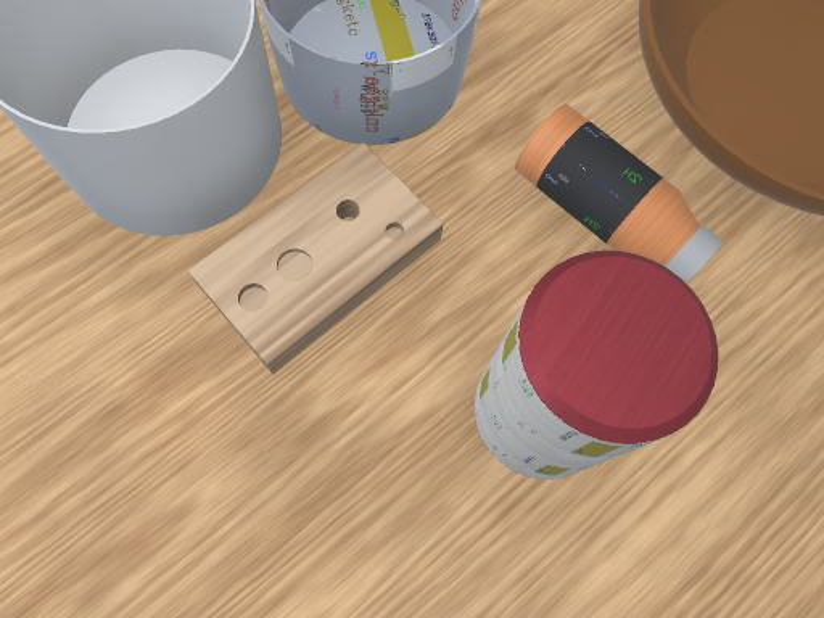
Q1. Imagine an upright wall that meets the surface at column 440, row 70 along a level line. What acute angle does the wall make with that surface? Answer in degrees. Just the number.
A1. 2

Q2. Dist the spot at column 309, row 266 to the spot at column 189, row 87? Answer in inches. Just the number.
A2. 5

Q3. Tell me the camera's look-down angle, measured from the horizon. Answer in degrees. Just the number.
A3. 71

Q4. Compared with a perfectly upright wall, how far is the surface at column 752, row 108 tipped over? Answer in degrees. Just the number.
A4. 90

